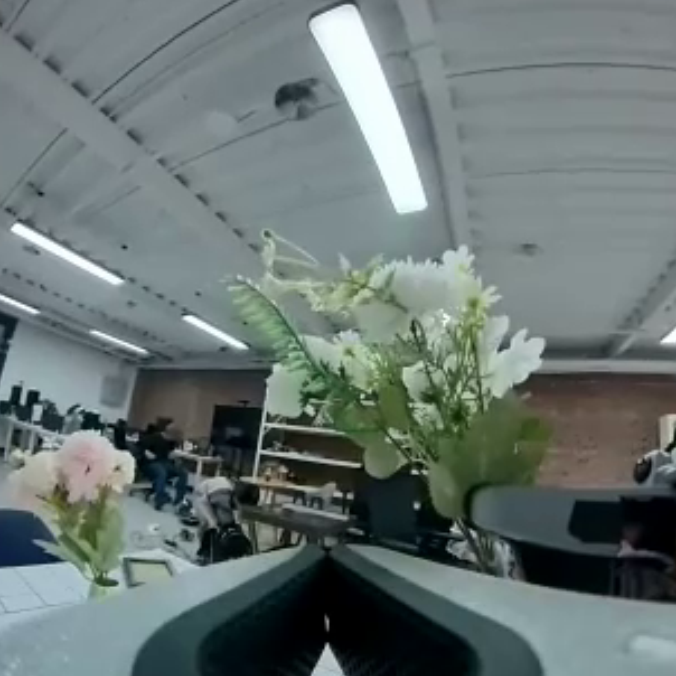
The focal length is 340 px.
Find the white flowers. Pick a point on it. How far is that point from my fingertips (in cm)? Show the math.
Where the fingertips would meet: pixel (347, 535), depth ≈ 11.0 cm
White flowers: pixel (412, 357), depth ≈ 23.4 cm
Ahead = object depth - fingertip depth = 23.4 - 11.0 = 12.4 cm
Right of the fingertips ≈ 5.5 cm
Down from the fingertips ≈ -7.0 cm
Total distance = √(ahead² + right² + down²) = √(12.4² + 5.5² + (-7.0)²) = 15.3 cm
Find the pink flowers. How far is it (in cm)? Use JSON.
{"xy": [74, 482], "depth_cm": 31.6}
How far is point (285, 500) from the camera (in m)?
3.84
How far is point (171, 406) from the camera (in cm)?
502.6
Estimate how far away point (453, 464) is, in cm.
18.5
